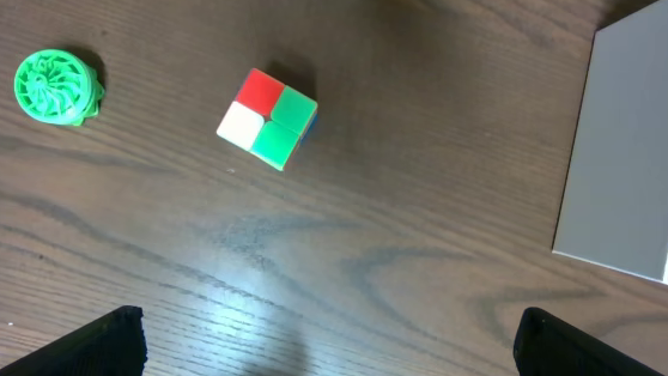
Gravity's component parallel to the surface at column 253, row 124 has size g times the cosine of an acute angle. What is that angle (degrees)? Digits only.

90

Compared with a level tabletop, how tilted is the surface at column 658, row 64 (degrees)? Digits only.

88

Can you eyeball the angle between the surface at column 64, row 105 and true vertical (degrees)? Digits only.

82

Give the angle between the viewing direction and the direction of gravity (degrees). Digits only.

5

